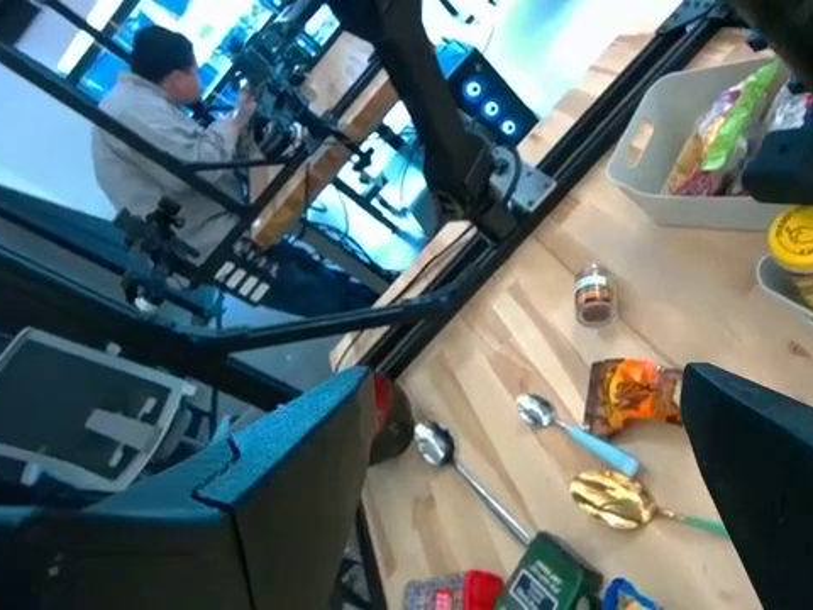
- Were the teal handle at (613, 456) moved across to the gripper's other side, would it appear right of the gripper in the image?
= no
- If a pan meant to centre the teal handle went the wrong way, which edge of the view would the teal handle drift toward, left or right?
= right
